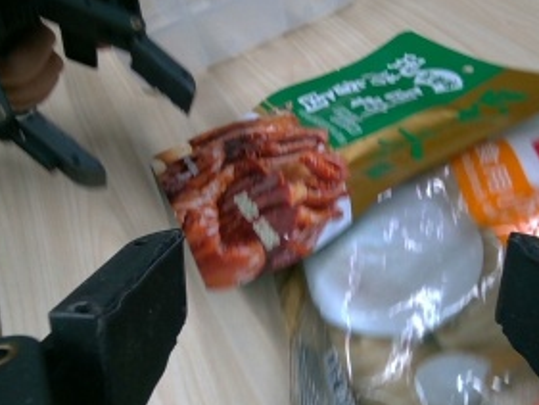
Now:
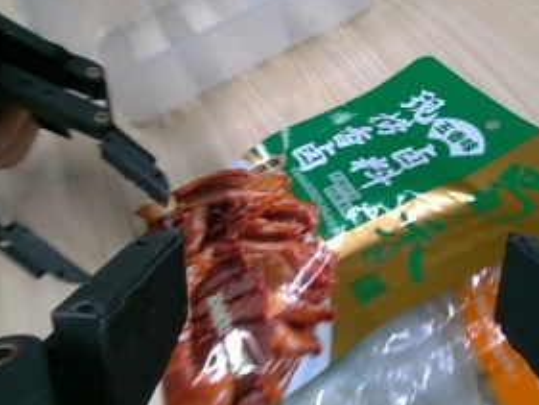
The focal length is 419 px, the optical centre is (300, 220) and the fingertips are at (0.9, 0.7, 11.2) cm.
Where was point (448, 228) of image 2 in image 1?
[439, 132]
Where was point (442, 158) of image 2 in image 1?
[428, 95]
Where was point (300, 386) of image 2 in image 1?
[326, 243]
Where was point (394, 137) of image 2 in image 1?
[385, 86]
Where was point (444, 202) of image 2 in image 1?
[433, 119]
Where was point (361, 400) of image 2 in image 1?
[381, 249]
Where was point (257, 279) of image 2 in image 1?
[279, 178]
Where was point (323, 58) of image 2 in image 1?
[317, 39]
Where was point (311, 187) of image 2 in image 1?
[319, 119]
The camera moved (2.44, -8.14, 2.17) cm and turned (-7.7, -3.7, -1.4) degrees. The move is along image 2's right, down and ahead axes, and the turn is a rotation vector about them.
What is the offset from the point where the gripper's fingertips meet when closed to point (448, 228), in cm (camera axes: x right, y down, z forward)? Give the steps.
Same point in image 1: (439, 132)
Lens distortion: small
Without the rotation = (439, 132) rotated by (7.7, 3.7, 1.4) degrees = (479, 72)
Shift in y = 72 - 228 = -156 px
Pixels from centre = 72 - 220 = -148 px
Depth = (focal length * move down - pixels from centre * move ahead) / shift = (419 * (-8.14) - (-148) * 2.17) / (-156) = (-3410.66 - (-321.16)) / (-156) = -3089.5 / (-156) = 19.8 cm
Right of the camera = (x - centre x) * depth / focal length = (448 - 300) * 19.8 / 419 = 7.0 cm
Down from the camera = (y - centre y) * depth / focal length = (228 - 220) * 19.8 / 419 = 0.4 cm
Offset = (right, down, depth) - fingertips = (7.0, 0.4, 19.8) - (0.9, 0.7, 11.2) = (6.1, -0.3, 8.6) cm
Between the fingers? no
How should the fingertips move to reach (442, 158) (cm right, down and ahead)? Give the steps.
Same point in image 1: (428, 95)
Lens distortion: small
Without the rotation = (428, 95) rotated by (7.7, 3.7, 1.4) degrees = (470, 31)
Shift in y = 31 - 158 = -127 px
Pixels from centre = 31 - 220 = -189 px
Depth = (focal length * move down - pixels from centre * move ahead) / shift = (419 * (-8.14) - (-189) * 2.17) / (-127) = (-3410.66 - (-410.13)) / (-127) = -3000.53 / (-127) = 23.6 cm
Right of the camera = (x - centre x) * depth / focal length = (442 - 300) * 23.6 / 419 = 8.0 cm
Down from the camera = (y - centre y) * depth / focal length = (158 - 220) * 23.6 / 419 = -3.5 cm
Offset = (right, down, depth) - fingertips = (8.0, -3.5, 23.6) - (0.9, 0.7, 11.2) = (7.1, -4.2, 12.4) cm
Between the fingers? no
